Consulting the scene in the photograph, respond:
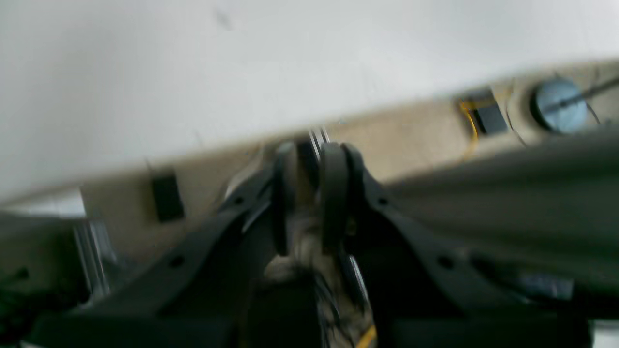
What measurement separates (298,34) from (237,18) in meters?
0.04

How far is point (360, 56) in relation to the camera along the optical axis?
0.18m

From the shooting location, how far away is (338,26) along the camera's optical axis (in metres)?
0.18

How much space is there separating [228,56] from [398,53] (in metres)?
0.12

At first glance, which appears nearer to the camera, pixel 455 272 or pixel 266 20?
pixel 455 272

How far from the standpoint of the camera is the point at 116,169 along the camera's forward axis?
0.541 ft

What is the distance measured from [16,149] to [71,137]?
3.8 centimetres

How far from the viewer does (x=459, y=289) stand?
5.5 cm

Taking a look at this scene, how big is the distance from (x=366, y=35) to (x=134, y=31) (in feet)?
0.53

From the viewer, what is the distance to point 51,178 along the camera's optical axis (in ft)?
0.54

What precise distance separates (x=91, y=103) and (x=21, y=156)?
5.6 centimetres

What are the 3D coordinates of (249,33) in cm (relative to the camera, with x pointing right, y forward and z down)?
(-4.5, 18.0, -9.9)

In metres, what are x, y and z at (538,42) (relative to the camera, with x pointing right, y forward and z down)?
(0.168, 0.194, -0.101)

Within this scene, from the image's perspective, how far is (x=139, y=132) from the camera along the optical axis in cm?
16.8

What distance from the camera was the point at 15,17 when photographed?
0.602 feet

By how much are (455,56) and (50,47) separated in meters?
0.29

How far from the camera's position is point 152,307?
0.05 m

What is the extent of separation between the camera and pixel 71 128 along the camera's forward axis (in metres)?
0.17

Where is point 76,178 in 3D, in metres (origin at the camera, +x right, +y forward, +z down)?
(-0.151, 0.164, 0.001)

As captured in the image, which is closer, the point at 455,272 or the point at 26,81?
the point at 455,272
